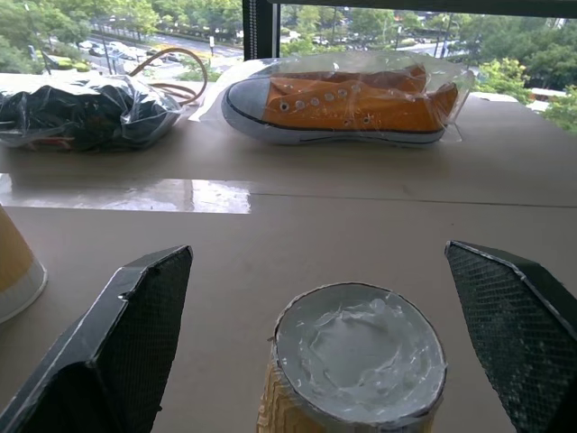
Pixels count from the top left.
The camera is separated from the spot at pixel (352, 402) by 3 inches.
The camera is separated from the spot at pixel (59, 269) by 9 inches.
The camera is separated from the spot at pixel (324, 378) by 4 inches.
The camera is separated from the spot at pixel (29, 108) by 13 inches.
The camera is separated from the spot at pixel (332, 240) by 10 inches.
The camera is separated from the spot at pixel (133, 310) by 3 inches.
